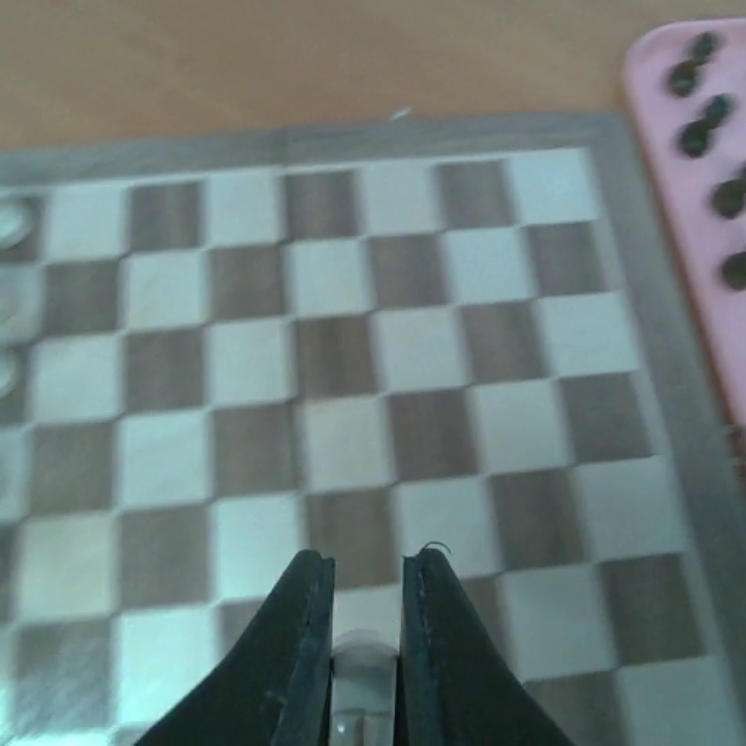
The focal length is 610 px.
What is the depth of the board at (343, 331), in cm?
22.3
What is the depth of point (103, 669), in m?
0.176
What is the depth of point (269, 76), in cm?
28.3
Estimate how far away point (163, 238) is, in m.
0.224
